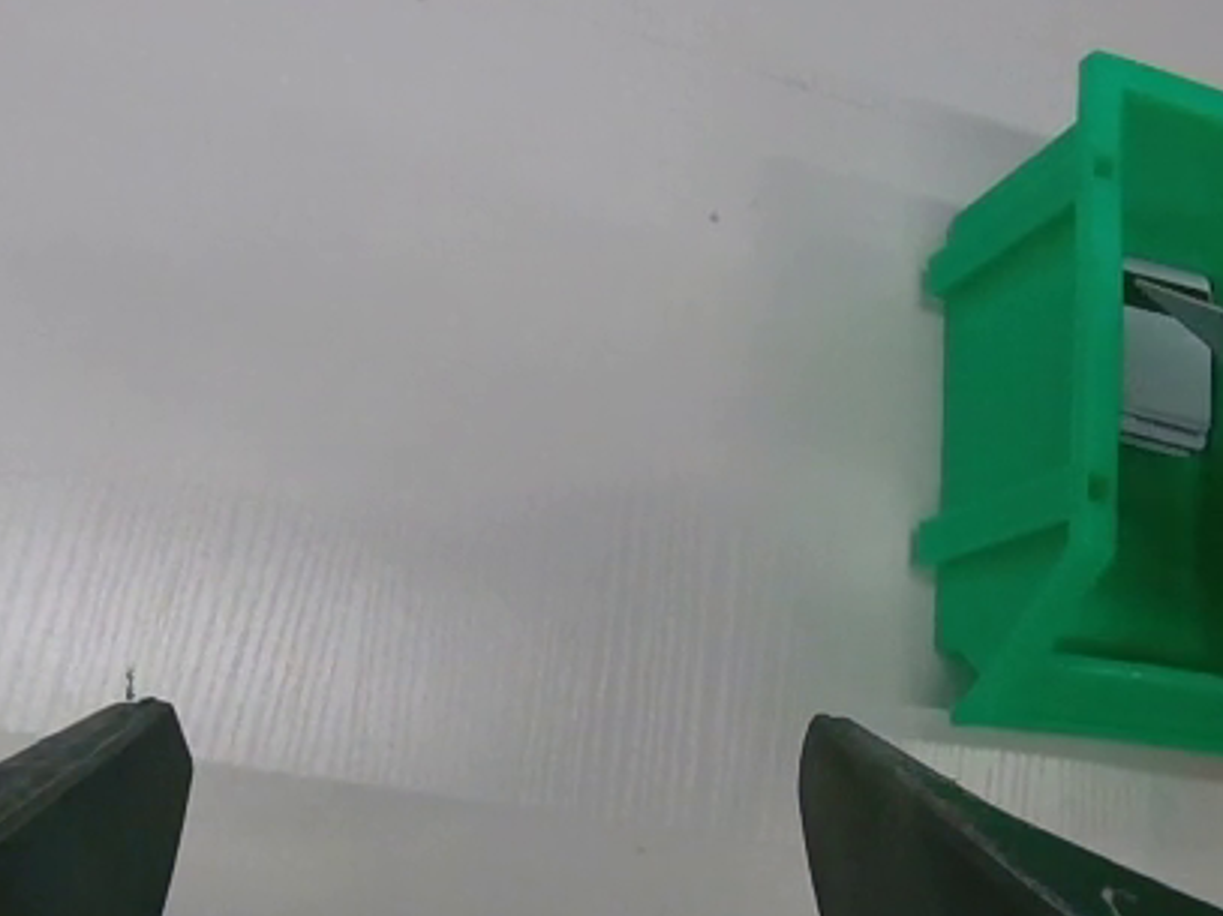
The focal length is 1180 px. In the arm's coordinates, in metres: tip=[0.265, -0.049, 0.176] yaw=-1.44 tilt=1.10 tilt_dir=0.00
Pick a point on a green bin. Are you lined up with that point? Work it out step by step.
Green bin: pixel (1221, 602)
Going straight down, the gripper lands at: (350, 780)
Error right in the picture ≈ 0.277 m
Error up in the picture ≈ 0.062 m
Picture right, in the arm's axes = (cos(yaw), sin(yaw)) = (cos(-1.44), sin(-1.44)) = (0.130, -0.991)
Picture up, in the arm's axes = (-sin(yaw), cos(yaw)) = (0.991, 0.130)
Move = error right × picture right + error up × picture up = 0.277 × (0.130, -0.991) + 0.062 × (0.991, 0.130) = (0.097, -0.266) m
Goal = tip + move = (0.265, -0.049) + (0.097, -0.266) = (0.362, -0.315) m
Length of the move = √(0.097² + (-0.266)²) = 0.283 m
Lined up (within 0.02 m)? 0.283 ≥ 0.02, so no
